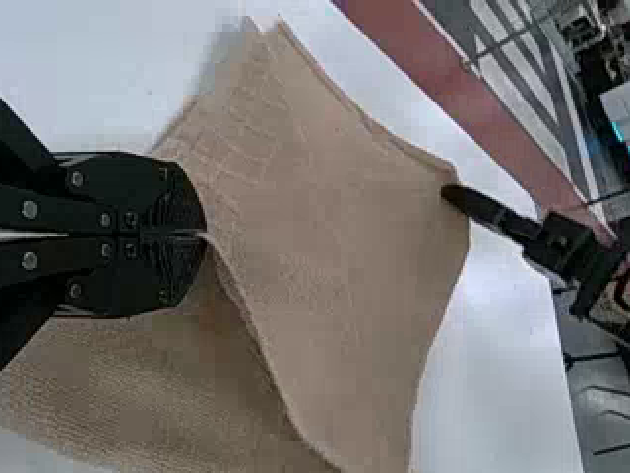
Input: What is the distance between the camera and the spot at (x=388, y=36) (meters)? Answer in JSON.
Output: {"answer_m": 2.542}
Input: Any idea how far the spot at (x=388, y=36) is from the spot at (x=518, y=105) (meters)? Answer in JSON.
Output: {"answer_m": 2.314}
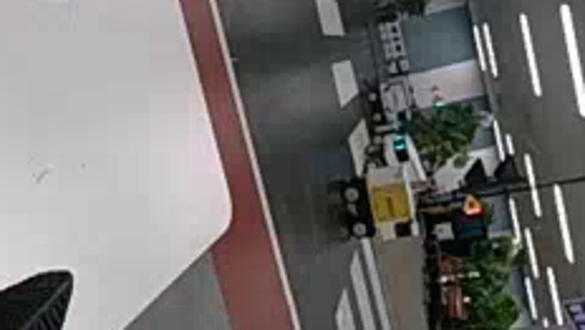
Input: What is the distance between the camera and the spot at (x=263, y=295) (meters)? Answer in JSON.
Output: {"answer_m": 3.034}
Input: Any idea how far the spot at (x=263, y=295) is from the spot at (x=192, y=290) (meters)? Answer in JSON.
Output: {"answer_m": 0.832}
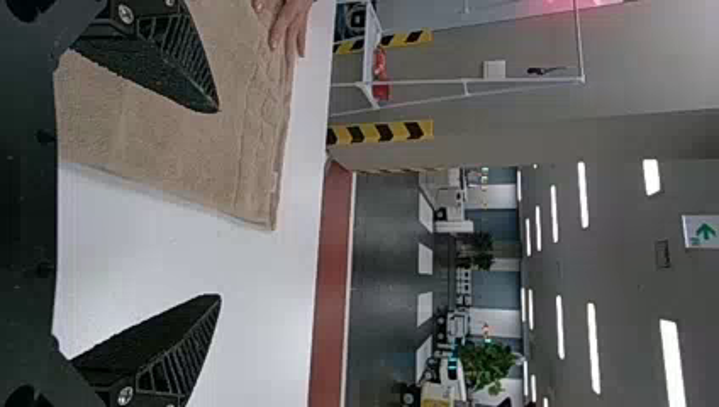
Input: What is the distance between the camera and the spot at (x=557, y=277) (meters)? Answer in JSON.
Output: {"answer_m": 8.071}
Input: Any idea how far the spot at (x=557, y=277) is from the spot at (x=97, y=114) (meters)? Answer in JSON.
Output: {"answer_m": 9.140}
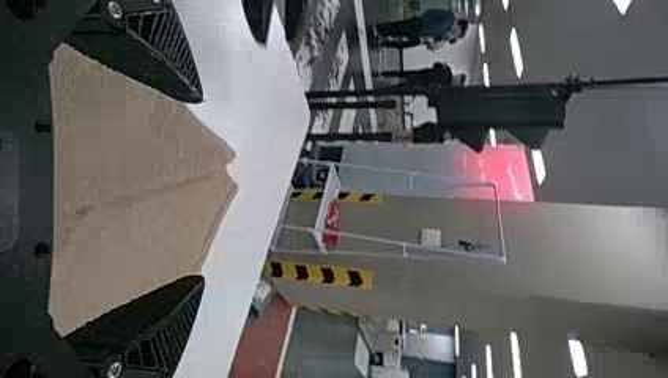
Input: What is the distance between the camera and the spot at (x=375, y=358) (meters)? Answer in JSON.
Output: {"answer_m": 8.611}
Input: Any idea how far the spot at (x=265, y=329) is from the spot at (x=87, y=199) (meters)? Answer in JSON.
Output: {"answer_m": 2.511}
